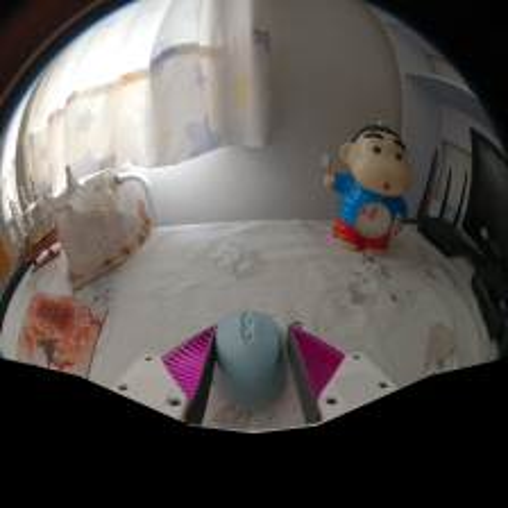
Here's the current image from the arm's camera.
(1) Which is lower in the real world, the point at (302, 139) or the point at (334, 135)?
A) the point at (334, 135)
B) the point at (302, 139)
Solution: B
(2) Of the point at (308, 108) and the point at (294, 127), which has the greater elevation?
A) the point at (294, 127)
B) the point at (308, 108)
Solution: B
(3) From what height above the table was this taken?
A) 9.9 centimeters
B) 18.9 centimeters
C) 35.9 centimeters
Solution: B
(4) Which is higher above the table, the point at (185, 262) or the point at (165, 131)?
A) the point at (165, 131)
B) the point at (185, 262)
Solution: A
